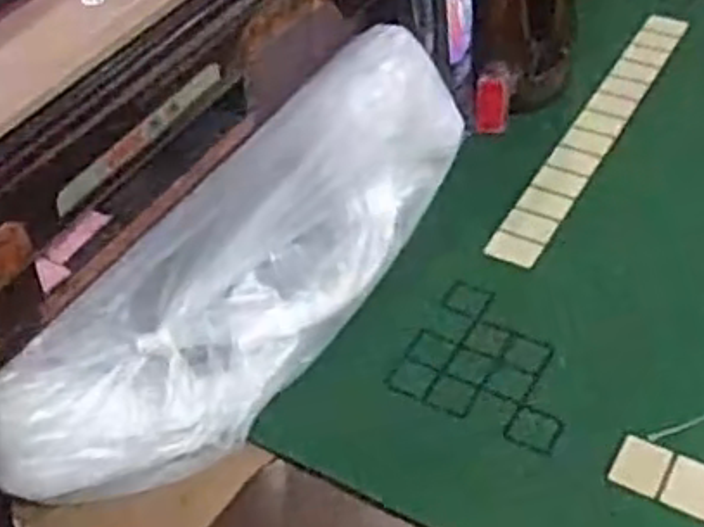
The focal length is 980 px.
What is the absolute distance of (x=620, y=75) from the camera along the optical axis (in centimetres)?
93.3

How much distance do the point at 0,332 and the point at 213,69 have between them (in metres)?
0.21

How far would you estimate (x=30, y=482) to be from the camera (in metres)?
0.57

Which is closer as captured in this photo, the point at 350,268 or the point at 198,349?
the point at 198,349

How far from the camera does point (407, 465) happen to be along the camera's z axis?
1.985 ft

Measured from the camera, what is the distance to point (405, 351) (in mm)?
670

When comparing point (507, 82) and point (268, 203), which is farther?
point (507, 82)

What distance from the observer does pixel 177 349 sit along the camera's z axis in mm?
598

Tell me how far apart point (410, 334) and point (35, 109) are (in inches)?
12.08

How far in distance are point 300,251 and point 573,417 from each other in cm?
20.7

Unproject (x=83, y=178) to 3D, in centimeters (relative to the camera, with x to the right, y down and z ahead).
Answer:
(-14.5, -4.6, 52.4)

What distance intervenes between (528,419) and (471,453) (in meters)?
0.04

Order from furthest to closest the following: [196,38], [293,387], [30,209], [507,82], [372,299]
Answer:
[507,82]
[372,299]
[293,387]
[196,38]
[30,209]

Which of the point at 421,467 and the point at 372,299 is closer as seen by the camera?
the point at 421,467

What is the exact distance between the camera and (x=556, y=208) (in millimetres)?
779

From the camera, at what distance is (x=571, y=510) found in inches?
22.94

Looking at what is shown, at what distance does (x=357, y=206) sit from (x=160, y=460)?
22.7 cm

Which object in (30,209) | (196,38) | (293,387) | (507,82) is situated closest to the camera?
(30,209)

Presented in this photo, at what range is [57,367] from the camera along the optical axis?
55.7 centimetres

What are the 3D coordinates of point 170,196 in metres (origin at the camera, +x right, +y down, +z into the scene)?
(-0.112, -0.042, 0.600)

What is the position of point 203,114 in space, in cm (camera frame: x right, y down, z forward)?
(-9.3, -9.3, 60.8)

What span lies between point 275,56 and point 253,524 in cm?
30.3

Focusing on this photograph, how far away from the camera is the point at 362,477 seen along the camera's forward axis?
0.60 m
